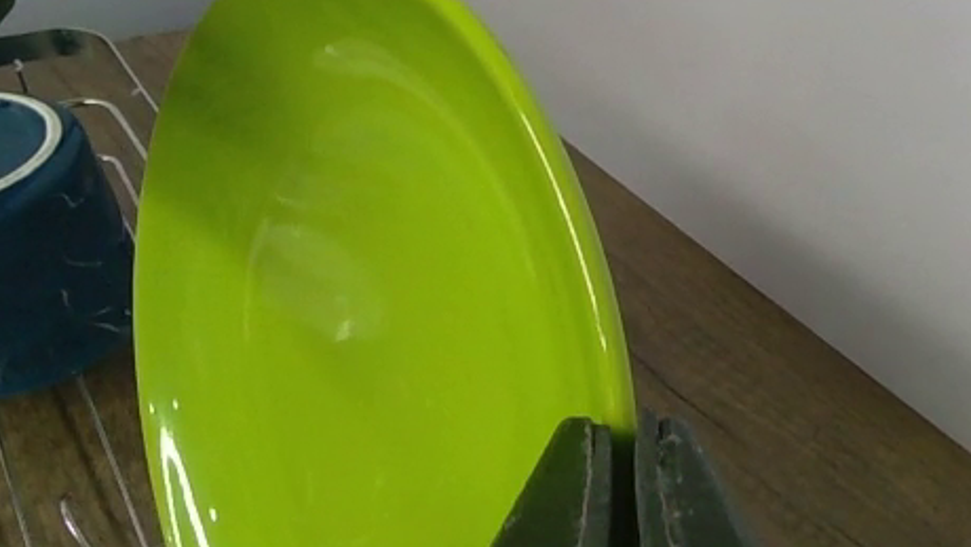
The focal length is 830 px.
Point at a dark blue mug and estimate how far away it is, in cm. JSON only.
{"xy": [32, 239], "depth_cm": 28.7}
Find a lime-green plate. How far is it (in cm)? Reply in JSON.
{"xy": [374, 307], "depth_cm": 15.4}
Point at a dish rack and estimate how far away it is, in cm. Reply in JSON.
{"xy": [93, 518], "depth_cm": 30.3}
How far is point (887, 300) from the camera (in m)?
0.399
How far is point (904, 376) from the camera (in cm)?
40.4
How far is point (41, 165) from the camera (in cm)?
28.5
